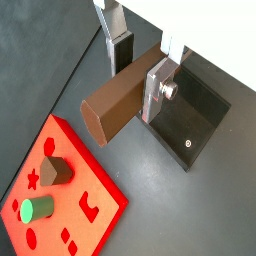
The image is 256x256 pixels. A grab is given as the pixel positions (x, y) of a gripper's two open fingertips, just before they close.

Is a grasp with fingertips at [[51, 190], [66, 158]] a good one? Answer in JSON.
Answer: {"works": true}

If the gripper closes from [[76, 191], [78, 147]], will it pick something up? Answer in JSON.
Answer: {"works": false, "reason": "misses"}

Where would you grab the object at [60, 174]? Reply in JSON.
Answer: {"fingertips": [[58, 191], [59, 149]]}

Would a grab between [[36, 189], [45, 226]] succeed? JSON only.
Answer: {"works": true}

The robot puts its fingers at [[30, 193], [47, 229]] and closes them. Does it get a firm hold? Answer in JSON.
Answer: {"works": true}

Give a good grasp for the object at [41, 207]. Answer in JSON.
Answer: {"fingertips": [[39, 189], [41, 226]]}

